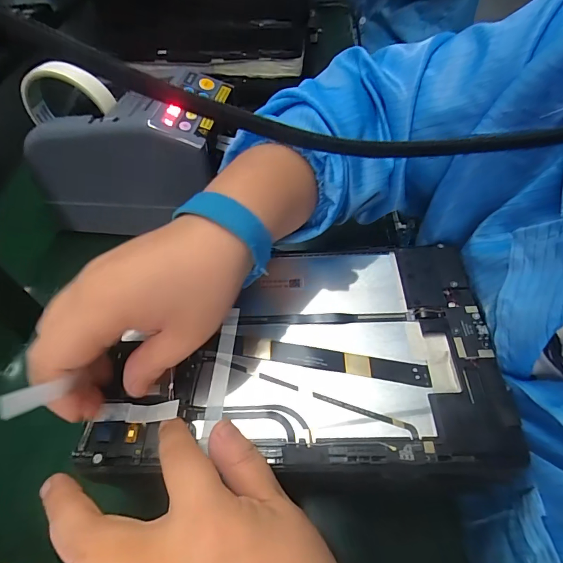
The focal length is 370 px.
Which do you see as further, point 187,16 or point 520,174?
point 187,16

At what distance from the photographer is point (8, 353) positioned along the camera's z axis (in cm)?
32.8

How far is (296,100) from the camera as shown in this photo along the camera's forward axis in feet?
0.851

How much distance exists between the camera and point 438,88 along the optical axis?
0.780ft

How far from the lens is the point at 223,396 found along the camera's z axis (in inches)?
8.56

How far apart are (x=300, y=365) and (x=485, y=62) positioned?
0.686ft

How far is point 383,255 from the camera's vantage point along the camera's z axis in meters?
0.273

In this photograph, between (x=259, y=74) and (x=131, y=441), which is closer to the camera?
(x=131, y=441)

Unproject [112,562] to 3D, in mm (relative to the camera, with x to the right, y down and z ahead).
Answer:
(-63, 105, 139)

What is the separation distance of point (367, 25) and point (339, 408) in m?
1.237

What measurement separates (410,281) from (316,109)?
0.132m

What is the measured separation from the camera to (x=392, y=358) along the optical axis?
0.224 meters

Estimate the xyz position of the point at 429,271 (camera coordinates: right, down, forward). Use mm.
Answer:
(103, -7, 258)

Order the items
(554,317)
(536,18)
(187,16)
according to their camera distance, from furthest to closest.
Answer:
(187,16), (536,18), (554,317)

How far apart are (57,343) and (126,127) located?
8.67 inches

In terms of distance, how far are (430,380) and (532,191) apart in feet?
0.395

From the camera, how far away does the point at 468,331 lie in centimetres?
22.8

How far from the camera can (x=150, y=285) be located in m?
0.173

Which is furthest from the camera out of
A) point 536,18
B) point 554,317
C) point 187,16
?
point 187,16

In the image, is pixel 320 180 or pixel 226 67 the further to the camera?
pixel 226 67

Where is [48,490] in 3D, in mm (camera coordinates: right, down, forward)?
(-103, 93, 165)

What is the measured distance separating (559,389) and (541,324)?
1.50 inches

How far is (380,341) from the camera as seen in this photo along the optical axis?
0.232 meters
